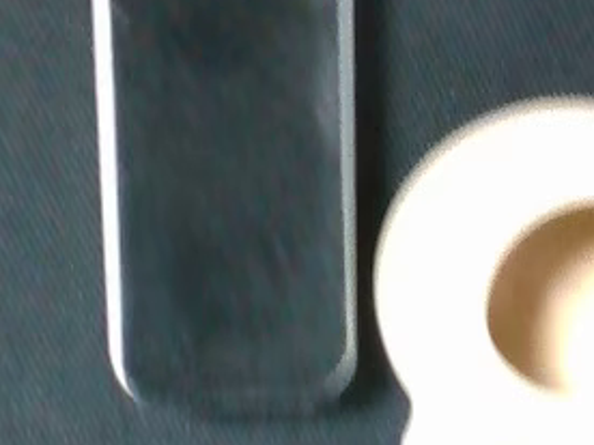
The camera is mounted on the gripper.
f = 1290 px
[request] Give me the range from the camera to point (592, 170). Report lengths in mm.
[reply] approximately 277 millimeters
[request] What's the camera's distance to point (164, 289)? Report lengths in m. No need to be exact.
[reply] approximately 0.33 meters
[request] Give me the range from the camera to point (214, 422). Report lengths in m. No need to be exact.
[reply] approximately 0.33 meters
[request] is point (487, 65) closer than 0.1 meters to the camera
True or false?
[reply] false
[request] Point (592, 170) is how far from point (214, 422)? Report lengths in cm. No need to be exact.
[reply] approximately 12 centimeters
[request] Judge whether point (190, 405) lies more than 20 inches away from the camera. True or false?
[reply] false
